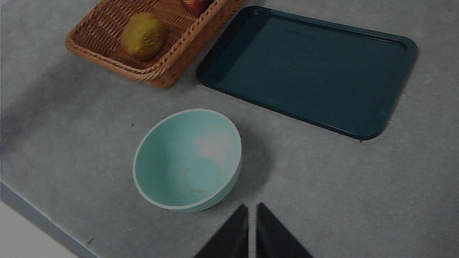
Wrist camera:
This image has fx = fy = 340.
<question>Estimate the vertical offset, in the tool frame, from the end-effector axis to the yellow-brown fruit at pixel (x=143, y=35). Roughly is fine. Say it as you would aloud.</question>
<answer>up twenty-four millimetres</answer>
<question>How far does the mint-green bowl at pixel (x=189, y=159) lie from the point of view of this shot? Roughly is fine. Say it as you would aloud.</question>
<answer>four hundred twenty-two millimetres</answer>
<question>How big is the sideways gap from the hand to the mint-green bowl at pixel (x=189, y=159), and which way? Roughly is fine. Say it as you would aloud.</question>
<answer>left seventy-six millimetres</answer>
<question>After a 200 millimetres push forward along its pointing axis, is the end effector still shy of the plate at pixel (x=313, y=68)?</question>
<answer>yes</answer>
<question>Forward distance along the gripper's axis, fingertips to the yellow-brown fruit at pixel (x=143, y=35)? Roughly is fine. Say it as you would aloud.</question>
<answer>three hundred ninety-four millimetres</answer>
